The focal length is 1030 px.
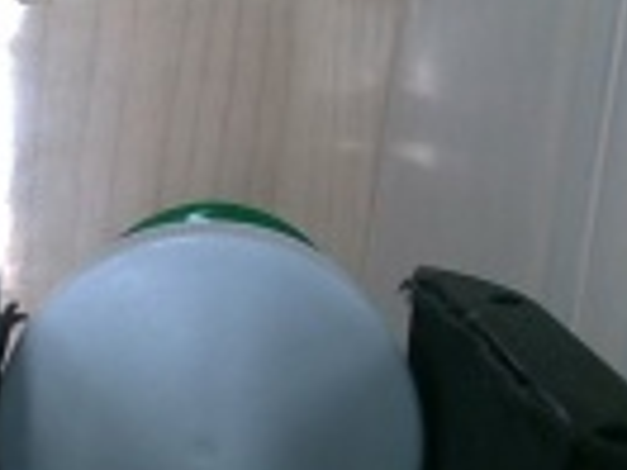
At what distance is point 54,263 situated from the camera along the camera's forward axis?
0.192 metres

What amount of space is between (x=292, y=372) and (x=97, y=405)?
16 mm

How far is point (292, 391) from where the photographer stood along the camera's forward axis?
87 mm

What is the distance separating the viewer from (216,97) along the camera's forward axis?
19.4 centimetres

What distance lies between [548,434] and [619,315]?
135 millimetres

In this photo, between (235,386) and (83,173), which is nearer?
(235,386)

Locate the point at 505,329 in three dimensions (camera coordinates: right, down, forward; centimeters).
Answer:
(1.6, 0.8, 9.2)

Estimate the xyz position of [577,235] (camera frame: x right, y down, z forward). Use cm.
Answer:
(4.7, 0.0, 20.5)

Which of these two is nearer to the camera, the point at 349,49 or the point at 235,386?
the point at 235,386

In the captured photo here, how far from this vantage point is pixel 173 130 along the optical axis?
0.193 m

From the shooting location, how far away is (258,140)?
0.642 feet

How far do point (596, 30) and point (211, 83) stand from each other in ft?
0.229

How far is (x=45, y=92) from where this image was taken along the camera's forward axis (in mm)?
189

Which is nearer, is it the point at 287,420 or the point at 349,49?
the point at 287,420

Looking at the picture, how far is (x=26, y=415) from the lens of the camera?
0.085m

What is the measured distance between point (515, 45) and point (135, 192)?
74mm

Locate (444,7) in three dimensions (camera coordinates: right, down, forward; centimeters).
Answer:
(2.2, -4.1, 19.9)

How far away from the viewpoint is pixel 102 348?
0.085m

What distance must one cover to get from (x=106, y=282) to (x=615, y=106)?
0.463 ft

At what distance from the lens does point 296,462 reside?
0.285ft

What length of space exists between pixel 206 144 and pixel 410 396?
0.370ft
